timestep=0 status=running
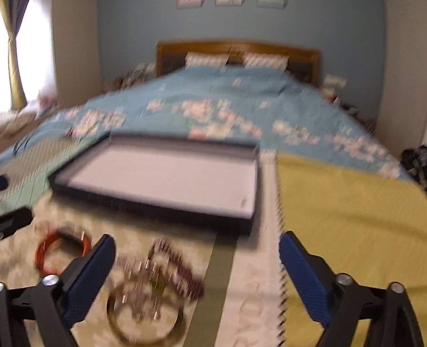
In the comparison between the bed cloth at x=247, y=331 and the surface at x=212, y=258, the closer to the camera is the bed cloth at x=247, y=331.
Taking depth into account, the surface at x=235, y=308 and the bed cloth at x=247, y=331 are 24 millimeters apart.
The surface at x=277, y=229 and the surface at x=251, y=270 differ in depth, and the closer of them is the surface at x=251, y=270.
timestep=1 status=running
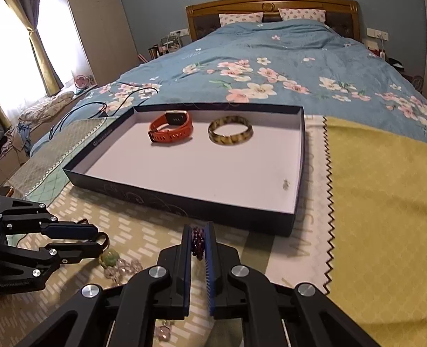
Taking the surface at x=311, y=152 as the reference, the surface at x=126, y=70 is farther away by 2250 millimeters.
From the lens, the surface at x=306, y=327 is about 51 millimeters away.
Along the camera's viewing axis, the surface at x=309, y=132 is 276 millimeters out.
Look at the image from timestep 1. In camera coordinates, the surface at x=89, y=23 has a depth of 1761 millimeters.
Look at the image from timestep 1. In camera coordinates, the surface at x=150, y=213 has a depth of 212 millimeters.
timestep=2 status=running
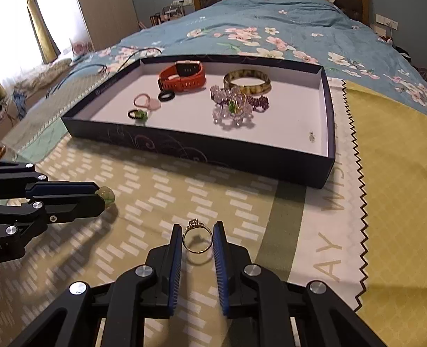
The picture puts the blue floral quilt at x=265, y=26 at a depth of 758 millimeters.
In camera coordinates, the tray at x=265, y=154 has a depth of 147 millimeters.
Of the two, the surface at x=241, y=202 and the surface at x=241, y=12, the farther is the surface at x=241, y=12.
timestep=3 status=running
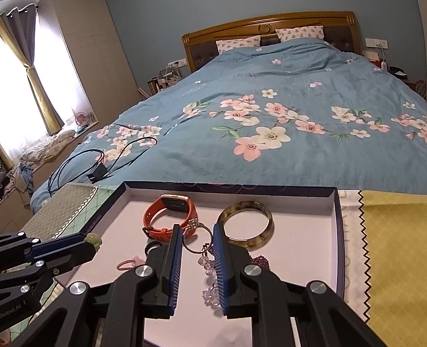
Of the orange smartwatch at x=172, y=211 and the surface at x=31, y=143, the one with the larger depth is the surface at x=31, y=143.
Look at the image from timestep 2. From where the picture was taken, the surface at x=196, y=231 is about 140 millimeters away.
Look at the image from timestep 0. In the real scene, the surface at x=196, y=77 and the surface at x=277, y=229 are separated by 1808 millimeters, point to point.
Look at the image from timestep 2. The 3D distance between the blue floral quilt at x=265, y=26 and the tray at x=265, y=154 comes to 895 millimeters.
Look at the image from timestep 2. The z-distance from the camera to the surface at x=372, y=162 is 161 millimeters.
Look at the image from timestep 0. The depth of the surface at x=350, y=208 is 261 millimeters.
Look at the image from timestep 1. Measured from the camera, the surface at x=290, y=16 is 1468 millimeters away.
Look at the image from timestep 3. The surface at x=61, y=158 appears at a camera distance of 1794 millimeters.
